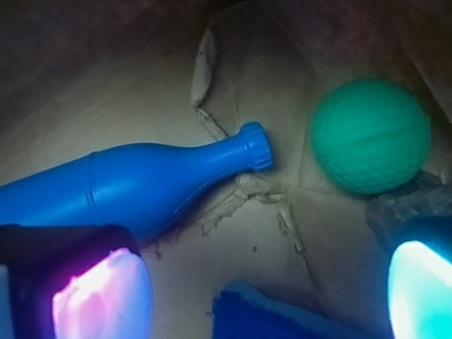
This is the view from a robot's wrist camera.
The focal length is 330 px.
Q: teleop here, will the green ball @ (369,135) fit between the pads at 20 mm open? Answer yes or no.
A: No
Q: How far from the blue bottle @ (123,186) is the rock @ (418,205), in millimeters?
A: 94 mm
